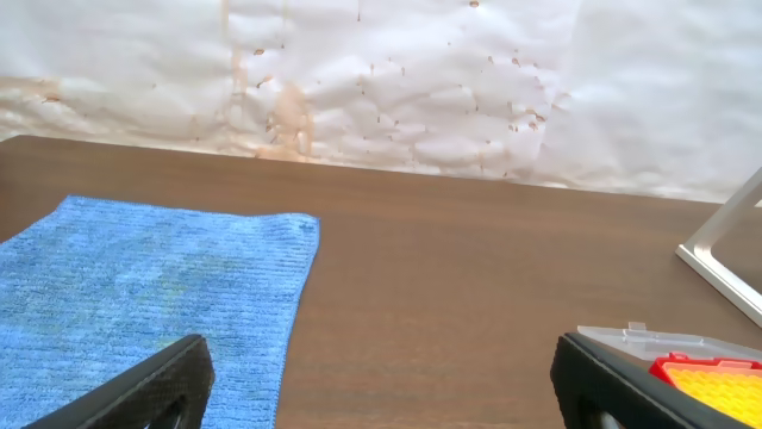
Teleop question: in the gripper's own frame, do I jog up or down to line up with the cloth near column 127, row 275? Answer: down
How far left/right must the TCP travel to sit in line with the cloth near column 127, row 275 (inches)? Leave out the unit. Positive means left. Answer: 9.3
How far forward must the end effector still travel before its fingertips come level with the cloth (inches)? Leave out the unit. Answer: 7.9
